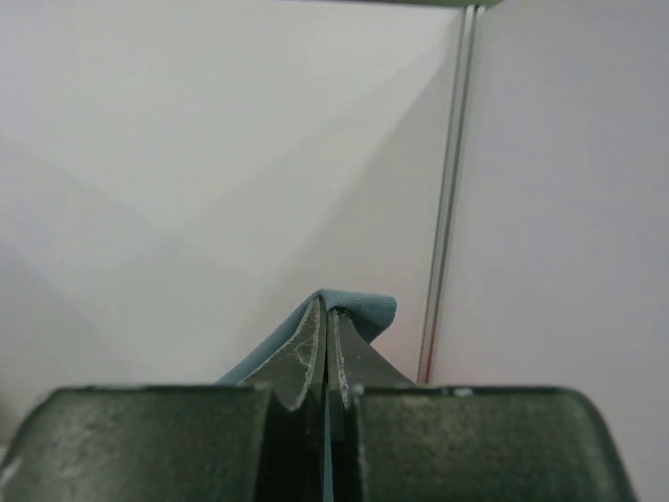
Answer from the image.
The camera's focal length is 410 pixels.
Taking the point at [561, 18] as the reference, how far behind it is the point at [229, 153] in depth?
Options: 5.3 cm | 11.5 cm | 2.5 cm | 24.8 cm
24.8 cm
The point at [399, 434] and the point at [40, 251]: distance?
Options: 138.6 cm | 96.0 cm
96.0 cm
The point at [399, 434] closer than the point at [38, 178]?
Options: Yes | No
Yes
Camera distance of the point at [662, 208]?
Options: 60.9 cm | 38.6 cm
38.6 cm
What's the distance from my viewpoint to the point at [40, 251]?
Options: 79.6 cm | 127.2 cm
79.6 cm
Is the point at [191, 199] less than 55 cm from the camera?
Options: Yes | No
No
